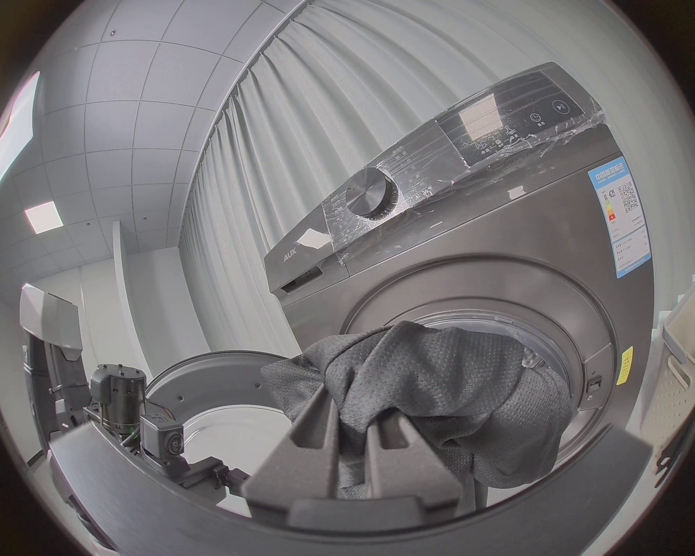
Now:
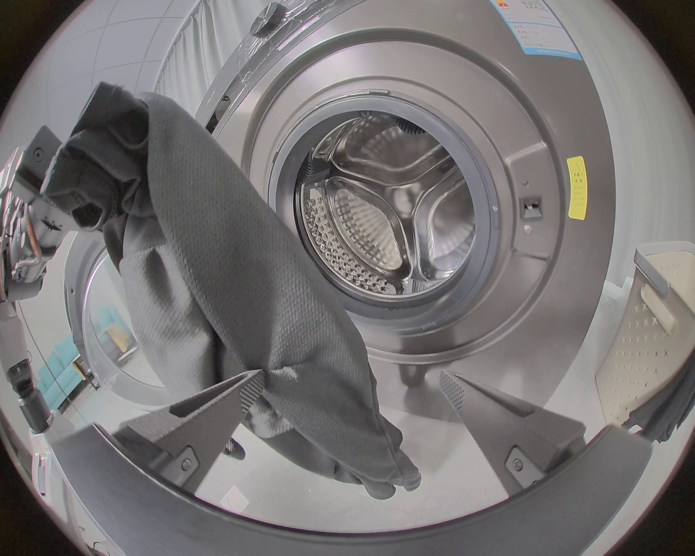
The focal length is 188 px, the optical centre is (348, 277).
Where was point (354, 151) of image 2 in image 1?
hidden
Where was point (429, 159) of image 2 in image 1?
hidden
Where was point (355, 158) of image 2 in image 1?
hidden
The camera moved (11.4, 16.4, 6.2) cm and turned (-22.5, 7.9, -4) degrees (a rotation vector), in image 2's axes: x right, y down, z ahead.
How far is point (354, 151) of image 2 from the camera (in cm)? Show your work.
Match in image 1: hidden, so can't triangulate
Depth by eye ≈ 44.4 cm
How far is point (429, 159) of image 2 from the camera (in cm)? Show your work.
Match in image 1: hidden, so can't triangulate
Depth by eye ≈ 36.4 cm
